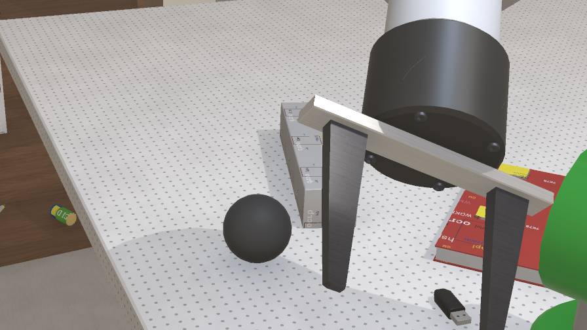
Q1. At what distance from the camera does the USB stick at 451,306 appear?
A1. 76.5 centimetres

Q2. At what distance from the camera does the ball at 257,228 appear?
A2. 79.4 centimetres

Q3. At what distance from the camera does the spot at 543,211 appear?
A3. 89.9 centimetres

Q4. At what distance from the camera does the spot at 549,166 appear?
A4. 101.7 centimetres

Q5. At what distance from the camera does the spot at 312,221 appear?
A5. 88.0 centimetres

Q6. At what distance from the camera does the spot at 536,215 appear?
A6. 89.2 centimetres

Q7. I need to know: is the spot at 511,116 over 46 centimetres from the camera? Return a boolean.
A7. True

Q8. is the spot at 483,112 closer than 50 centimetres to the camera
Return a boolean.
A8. True

